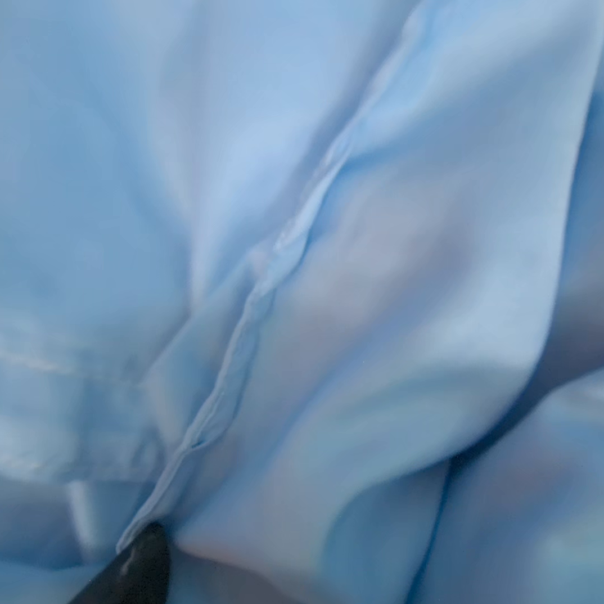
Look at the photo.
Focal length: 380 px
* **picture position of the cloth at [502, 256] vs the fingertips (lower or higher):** higher
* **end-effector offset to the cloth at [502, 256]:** 0.037 meters to the right, 0.065 meters up and 0.012 meters forward
